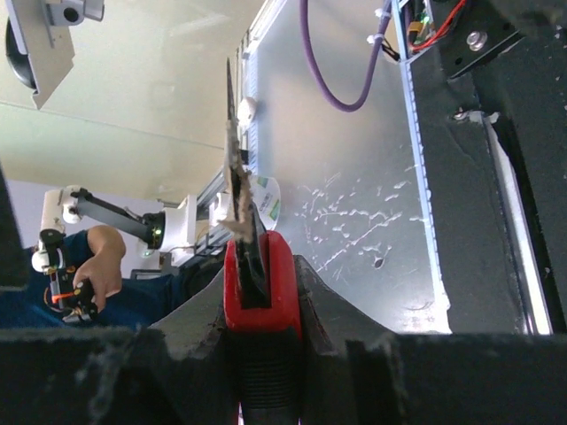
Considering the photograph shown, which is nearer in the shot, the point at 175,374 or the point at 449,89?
the point at 175,374

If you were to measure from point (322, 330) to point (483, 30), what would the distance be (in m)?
0.307

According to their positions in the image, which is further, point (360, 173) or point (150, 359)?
point (360, 173)

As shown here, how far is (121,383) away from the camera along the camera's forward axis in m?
0.041

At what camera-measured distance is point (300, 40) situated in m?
0.588

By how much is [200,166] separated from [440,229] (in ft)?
4.930

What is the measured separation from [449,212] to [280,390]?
25.3 centimetres

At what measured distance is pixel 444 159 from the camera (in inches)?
12.34

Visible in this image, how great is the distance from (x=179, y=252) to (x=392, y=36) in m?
0.702

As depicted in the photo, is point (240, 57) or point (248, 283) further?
point (240, 57)

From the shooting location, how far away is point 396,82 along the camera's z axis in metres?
0.380

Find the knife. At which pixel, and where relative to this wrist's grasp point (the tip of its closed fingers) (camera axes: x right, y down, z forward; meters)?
(261, 296), offset (0.001, 0.001, -0.064)

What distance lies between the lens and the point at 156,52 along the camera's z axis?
1.159 meters

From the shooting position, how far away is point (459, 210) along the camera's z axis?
0.970 feet

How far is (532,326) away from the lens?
0.788ft

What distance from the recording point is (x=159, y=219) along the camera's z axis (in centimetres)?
90.6

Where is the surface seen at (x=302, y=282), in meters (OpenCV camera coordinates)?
(0.005, 0.020, 0.108)

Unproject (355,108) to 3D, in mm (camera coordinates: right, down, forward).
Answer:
(68, -99, 366)
